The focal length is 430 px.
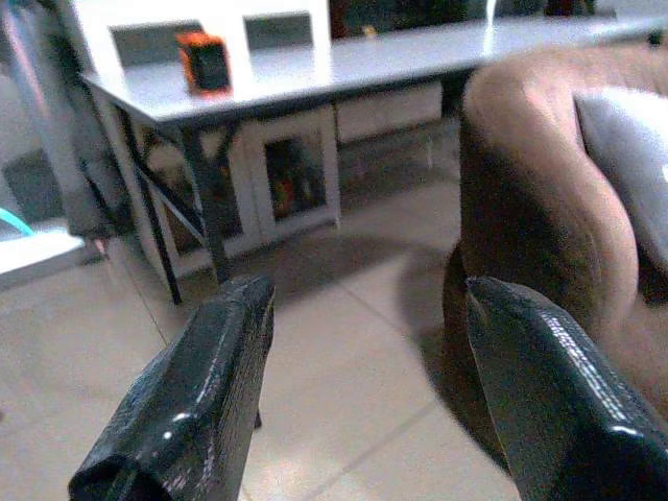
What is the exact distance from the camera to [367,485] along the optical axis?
2.740ft

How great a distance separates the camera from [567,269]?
57.2 centimetres

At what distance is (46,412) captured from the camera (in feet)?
3.222

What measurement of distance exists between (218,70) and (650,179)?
719 mm

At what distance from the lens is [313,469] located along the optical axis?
34.12 inches

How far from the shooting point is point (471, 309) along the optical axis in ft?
0.350

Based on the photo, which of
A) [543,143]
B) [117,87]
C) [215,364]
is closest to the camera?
[215,364]

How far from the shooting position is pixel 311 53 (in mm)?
1070

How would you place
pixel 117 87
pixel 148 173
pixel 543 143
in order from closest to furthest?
pixel 543 143
pixel 117 87
pixel 148 173

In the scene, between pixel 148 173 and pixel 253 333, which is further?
pixel 148 173

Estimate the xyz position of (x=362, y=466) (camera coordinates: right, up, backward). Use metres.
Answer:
(0.052, -0.438, -0.868)

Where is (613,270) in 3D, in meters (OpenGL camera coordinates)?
(0.362, -0.026, -0.557)

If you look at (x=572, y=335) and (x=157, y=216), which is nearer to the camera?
(x=572, y=335)

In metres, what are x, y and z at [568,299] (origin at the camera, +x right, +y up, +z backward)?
(0.320, -0.066, -0.588)

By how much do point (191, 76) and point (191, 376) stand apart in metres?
0.712

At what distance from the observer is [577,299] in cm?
58.0

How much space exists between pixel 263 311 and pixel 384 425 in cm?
94.2

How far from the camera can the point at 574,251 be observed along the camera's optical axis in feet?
1.828

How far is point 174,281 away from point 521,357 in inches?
52.50

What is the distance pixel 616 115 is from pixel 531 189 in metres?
0.341

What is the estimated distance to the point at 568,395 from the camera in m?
0.062

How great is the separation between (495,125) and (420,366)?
2.128 ft

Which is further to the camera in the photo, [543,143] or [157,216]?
[157,216]
